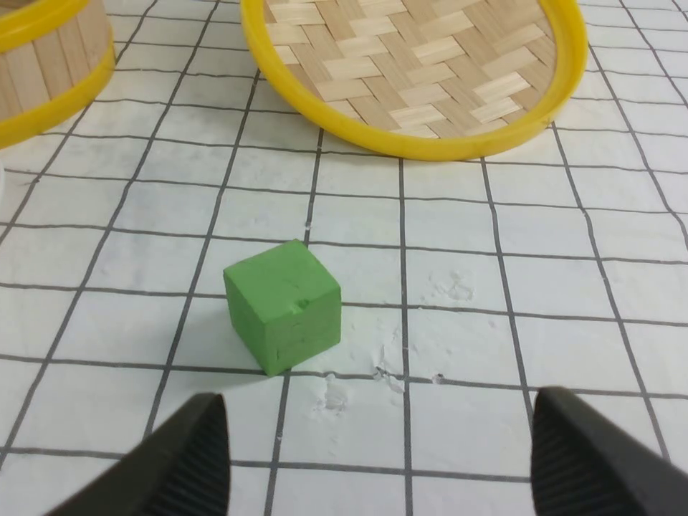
- What distance separates the point at (137, 301) from the camera (cm)?
= 29.0
- The point at (199, 86) is how far from the camera (cm)?
= 43.1
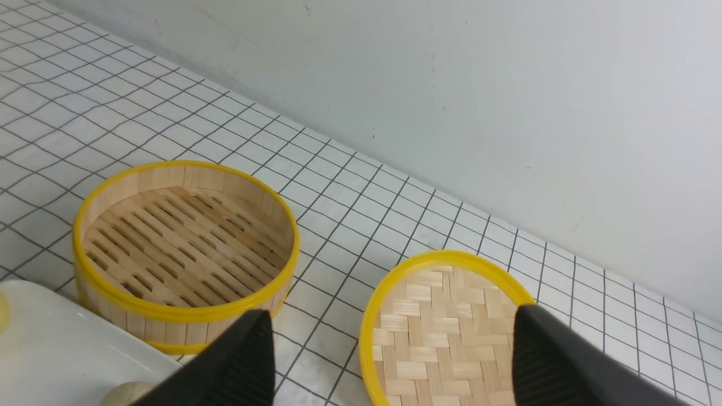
- What distance separates the point at (590, 257) from the camera (cm)?
= 80.4
- The point at (365, 124) is how far from the camera (cm)?
= 83.3
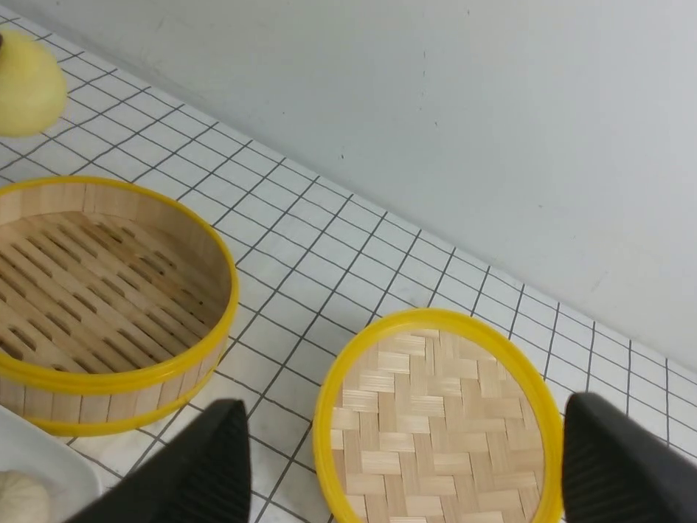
- What distance separates the point at (390, 170) from the camera (cm)?
= 81.9
- The point at (310, 365) is how far from the camera (cm)?
= 61.8
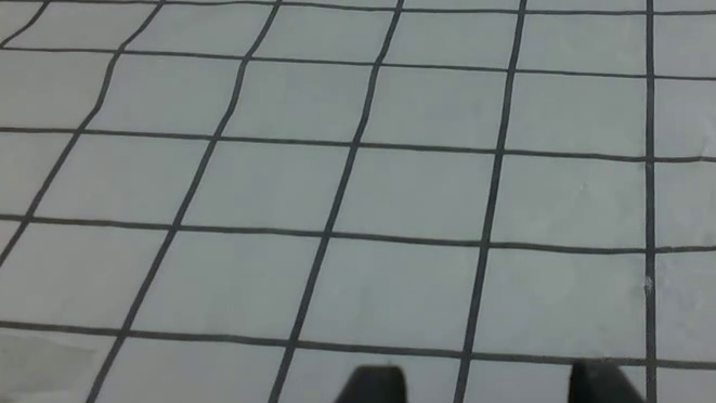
- What distance separates the point at (532, 213) from the camera (cm)?
= 29.7
- The point at (630, 243) is how far from the camera (cm)?
= 28.4
